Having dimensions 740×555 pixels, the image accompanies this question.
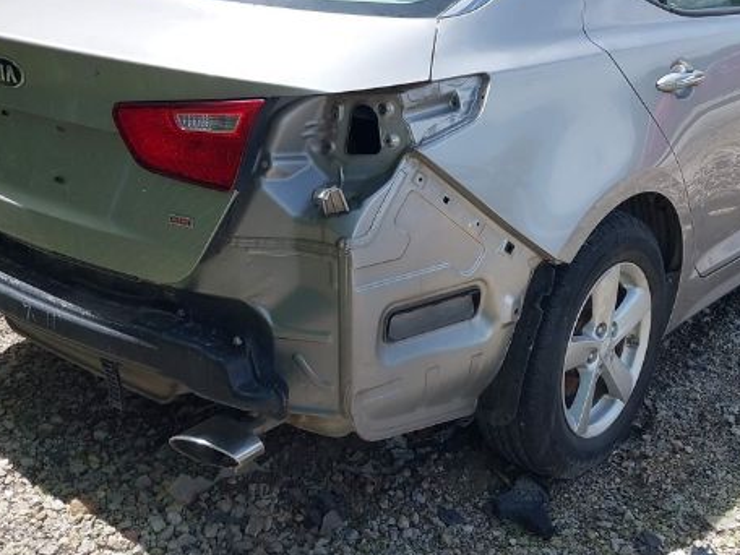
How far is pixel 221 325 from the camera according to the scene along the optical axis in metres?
2.61

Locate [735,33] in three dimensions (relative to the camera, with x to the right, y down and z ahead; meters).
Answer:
(1.24, -0.82, 3.58)

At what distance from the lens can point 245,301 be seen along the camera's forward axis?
8.35 feet

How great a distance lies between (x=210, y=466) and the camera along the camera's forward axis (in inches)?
129

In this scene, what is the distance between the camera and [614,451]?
136 inches

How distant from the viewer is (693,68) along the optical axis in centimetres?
332

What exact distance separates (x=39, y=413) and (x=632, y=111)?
81.2 inches

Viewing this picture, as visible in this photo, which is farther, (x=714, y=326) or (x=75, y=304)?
(x=714, y=326)

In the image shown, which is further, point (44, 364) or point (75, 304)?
point (44, 364)

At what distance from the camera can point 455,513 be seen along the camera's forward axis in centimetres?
314

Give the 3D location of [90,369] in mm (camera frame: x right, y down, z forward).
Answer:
(-764, 247, 3028)

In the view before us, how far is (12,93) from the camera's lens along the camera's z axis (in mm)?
2811

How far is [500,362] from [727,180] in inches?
49.6

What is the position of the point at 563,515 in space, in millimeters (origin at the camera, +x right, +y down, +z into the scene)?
(557, 677, 3159)

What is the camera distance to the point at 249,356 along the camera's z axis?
2.56 m

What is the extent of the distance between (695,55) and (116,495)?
86.2 inches

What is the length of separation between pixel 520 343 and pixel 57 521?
1.35 metres

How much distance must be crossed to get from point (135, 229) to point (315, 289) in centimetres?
49

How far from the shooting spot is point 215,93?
243cm

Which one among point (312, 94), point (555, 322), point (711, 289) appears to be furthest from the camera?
point (711, 289)

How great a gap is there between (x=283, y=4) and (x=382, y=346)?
94 centimetres

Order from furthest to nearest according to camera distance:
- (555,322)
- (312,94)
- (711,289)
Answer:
1. (711,289)
2. (555,322)
3. (312,94)
